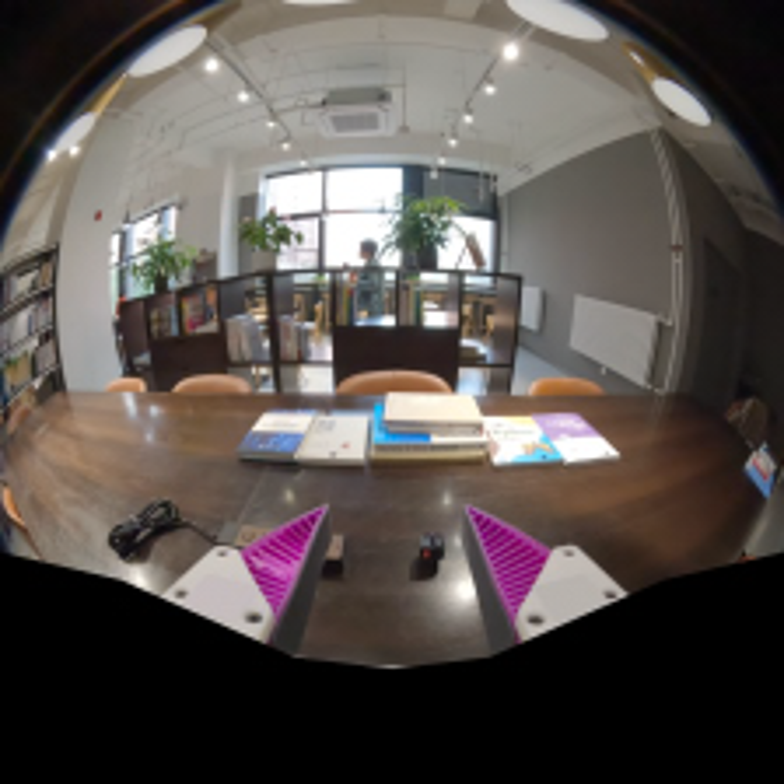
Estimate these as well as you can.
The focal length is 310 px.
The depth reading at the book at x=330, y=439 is 753 mm.
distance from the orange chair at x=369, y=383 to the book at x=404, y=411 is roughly 400 mm
